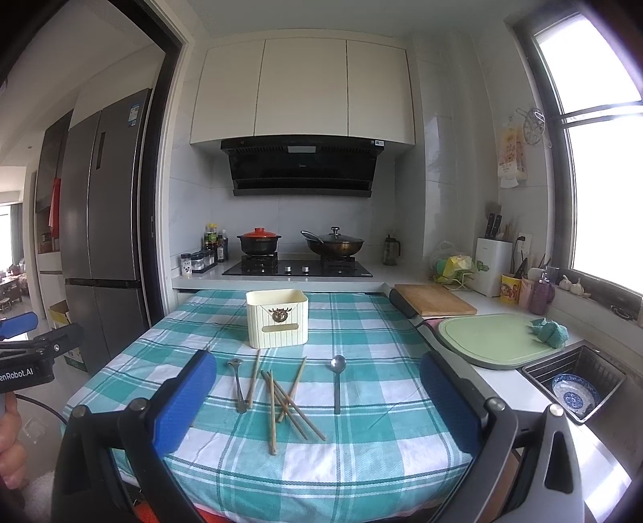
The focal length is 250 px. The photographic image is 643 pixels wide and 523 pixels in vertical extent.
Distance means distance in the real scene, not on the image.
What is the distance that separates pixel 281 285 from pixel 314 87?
1.091 metres

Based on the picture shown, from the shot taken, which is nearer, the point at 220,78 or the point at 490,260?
the point at 490,260

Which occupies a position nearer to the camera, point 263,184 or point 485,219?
point 485,219

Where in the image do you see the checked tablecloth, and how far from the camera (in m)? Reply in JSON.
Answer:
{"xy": [361, 462], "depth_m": 0.291}

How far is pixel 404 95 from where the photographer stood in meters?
1.081

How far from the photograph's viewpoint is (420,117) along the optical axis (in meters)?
1.044

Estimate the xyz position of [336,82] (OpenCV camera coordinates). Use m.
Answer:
(0.111, -1.096, 1.060)

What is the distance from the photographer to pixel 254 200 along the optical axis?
1574 millimetres

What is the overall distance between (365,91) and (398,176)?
2.002 ft

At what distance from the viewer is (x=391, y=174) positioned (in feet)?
5.100

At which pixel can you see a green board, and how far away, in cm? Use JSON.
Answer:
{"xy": [494, 340], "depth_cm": 49.5}

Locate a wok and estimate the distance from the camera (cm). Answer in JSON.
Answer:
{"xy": [333, 243], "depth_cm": 125.1}

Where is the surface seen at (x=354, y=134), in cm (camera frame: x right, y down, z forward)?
(19.8, -75.8, 114.3)

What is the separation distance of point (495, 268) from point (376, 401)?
2.695ft

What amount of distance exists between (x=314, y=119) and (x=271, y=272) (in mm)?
850

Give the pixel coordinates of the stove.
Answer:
(297, 267)

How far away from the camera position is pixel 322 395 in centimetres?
45.9

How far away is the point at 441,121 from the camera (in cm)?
101.5

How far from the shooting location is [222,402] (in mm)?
414

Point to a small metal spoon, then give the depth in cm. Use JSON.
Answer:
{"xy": [237, 381], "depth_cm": 46.7}

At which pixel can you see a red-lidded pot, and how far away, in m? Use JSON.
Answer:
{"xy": [259, 241], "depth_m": 1.301}

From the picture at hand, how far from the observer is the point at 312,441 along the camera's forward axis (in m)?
0.333

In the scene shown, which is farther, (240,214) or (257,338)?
(240,214)
